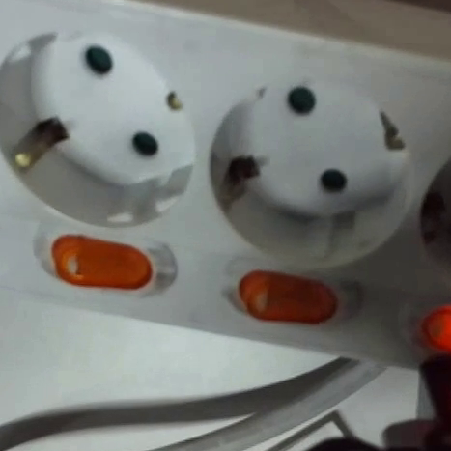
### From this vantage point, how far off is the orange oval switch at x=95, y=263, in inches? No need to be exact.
6 inches.

